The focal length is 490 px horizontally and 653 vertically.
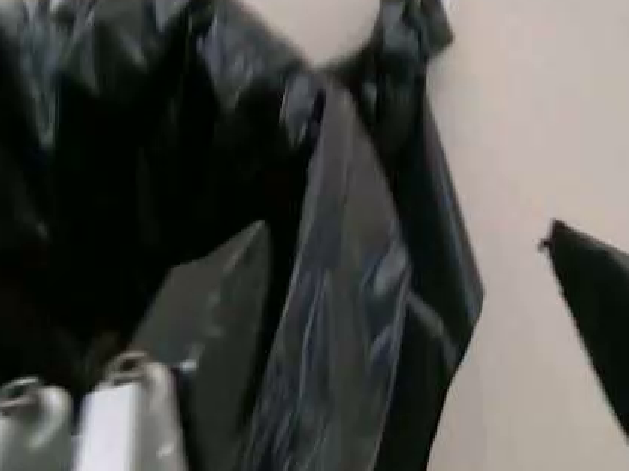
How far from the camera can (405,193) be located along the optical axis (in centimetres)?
40.7

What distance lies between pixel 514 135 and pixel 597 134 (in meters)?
0.068

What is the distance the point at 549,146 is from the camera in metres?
0.404

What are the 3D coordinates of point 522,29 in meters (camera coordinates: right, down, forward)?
(0.177, -0.132, 0.409)

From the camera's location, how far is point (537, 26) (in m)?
0.406

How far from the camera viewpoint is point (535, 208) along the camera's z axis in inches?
16.02

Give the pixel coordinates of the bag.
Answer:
[61,168]

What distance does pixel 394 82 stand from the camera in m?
0.409

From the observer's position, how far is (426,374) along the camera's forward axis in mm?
350

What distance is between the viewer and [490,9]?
0.415 m

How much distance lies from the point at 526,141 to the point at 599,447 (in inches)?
8.08

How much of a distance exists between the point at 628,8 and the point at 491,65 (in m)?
0.115

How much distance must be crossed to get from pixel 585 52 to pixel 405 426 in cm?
27.7

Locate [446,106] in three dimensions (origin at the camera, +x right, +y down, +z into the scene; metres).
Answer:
(0.115, -0.084, 0.424)

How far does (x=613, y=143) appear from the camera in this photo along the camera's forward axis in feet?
1.284
